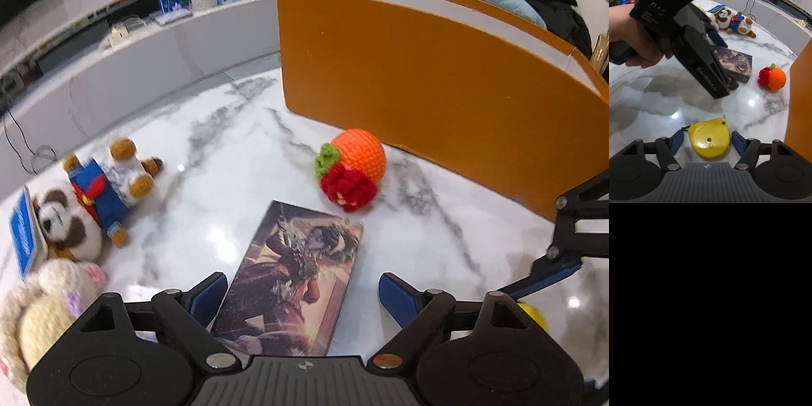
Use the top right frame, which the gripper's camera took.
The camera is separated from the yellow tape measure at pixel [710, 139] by 14.1 centimeters.
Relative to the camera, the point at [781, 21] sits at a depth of 81.1 centimeters.
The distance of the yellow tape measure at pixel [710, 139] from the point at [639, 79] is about 17.2 centimeters.
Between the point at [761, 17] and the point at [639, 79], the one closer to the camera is the point at [639, 79].
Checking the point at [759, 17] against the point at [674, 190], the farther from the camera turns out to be the point at [759, 17].
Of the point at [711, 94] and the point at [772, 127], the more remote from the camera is the point at [772, 127].
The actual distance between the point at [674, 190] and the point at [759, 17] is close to 146.4 centimeters.
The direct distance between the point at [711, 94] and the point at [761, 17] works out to 135.2 centimeters.
